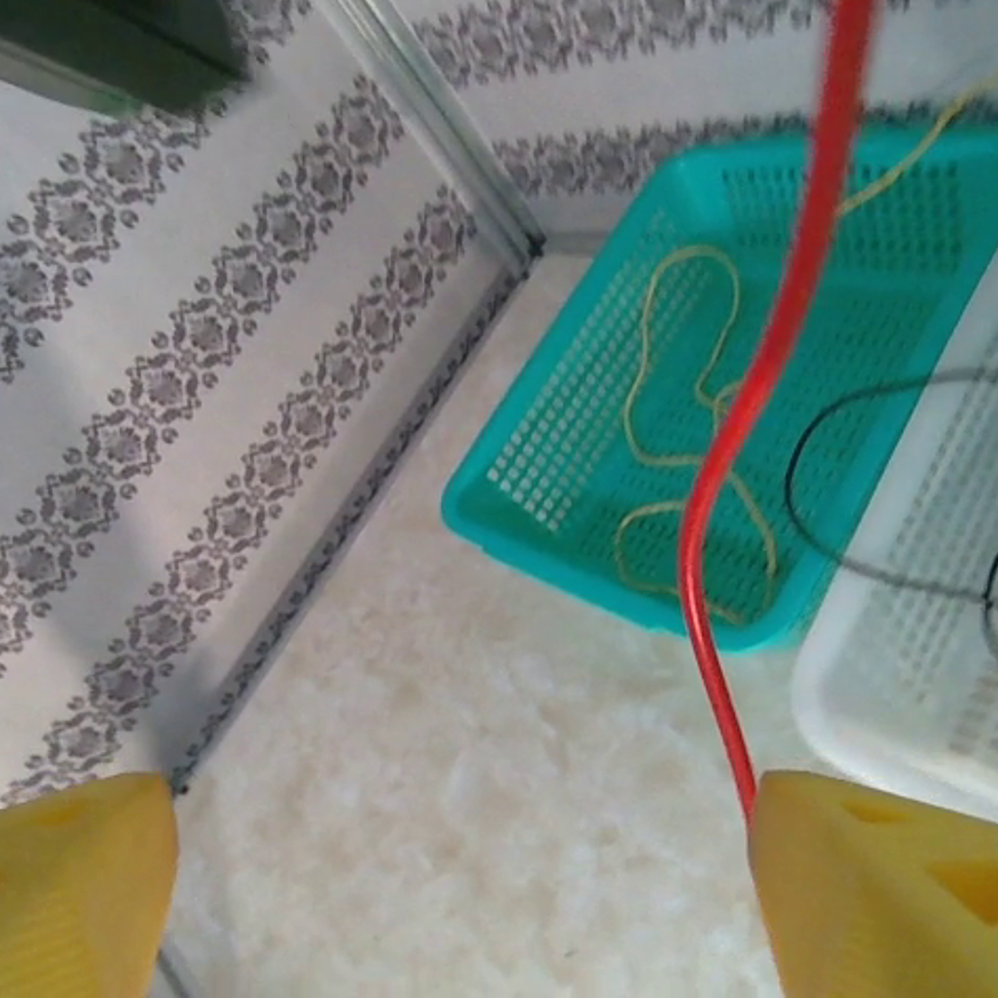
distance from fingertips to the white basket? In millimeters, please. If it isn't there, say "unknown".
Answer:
406mm.
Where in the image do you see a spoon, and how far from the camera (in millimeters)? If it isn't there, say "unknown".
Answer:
unknown
